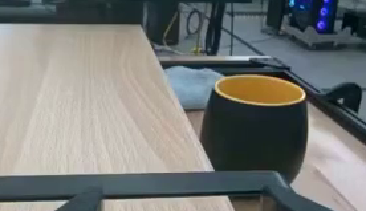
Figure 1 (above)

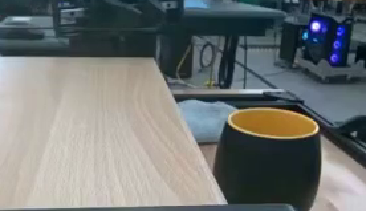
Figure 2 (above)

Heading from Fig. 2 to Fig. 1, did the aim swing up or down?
down
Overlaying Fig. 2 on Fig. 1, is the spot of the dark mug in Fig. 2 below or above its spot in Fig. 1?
below
